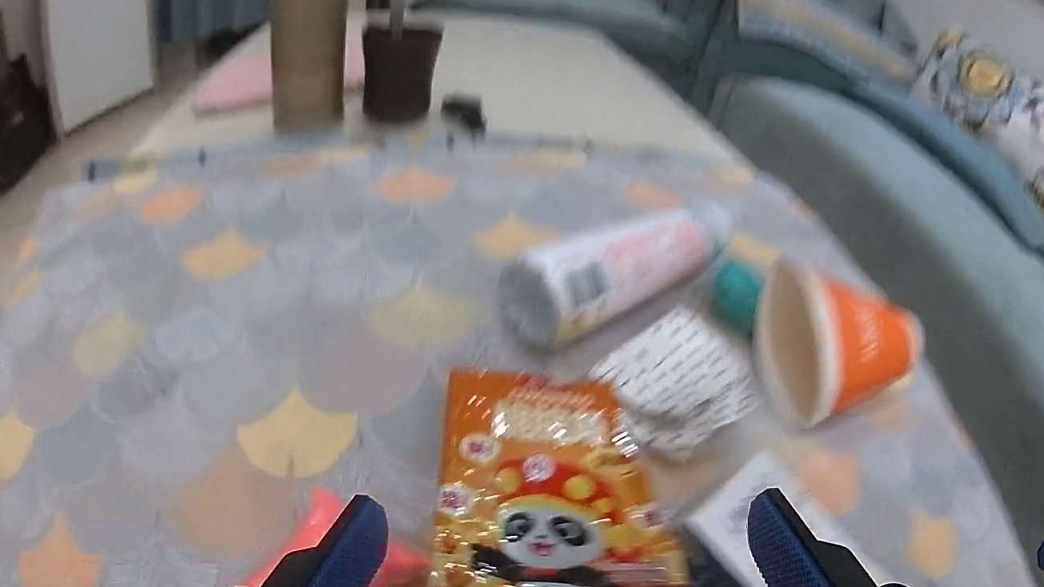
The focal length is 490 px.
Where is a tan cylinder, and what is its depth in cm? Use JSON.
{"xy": [311, 33], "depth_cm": 29.4}
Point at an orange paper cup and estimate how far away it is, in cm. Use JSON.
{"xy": [840, 342], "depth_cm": 24.3}
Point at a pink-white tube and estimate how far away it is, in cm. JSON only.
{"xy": [608, 274], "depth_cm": 23.9}
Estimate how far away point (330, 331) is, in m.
0.23
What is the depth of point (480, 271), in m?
0.28
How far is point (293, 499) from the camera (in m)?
0.17
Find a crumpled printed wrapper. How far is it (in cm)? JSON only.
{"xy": [682, 390], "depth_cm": 24.2}
